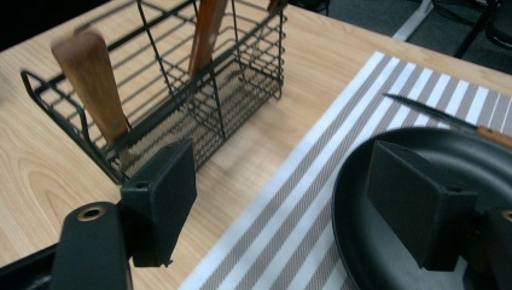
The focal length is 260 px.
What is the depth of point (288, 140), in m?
0.304
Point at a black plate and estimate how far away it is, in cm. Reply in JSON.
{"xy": [380, 266], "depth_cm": 21.6}
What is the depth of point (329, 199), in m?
0.258
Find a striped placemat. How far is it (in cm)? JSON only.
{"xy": [274, 253], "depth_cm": 23.1}
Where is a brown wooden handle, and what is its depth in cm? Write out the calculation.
Location: (205, 33)
Endpoints: (195, 36), (215, 39)
Size in the image = sqrt((215 - 195)^2 + (39 - 36)^2) = 20 px
Real size: about 1.2 cm
Depth = focal length * real size / size in the image = 260 * 1.2 / 20 = 15.6 cm
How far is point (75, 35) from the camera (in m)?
0.089
